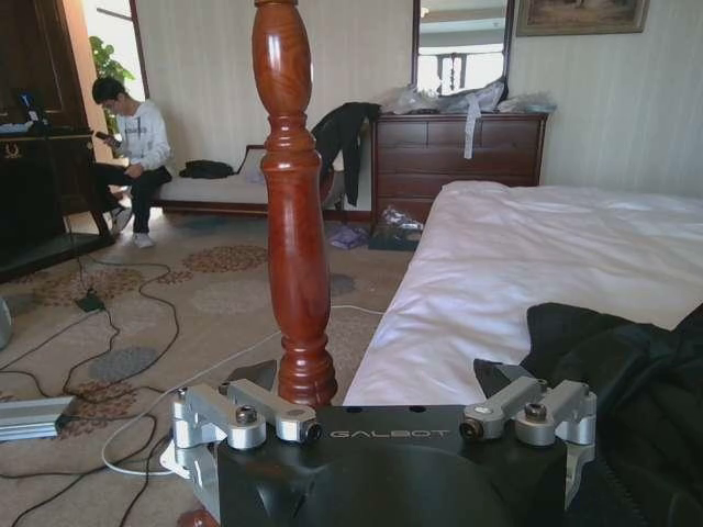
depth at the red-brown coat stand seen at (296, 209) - 2 feet
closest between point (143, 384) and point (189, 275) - point (143, 384)
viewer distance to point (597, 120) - 10 feet
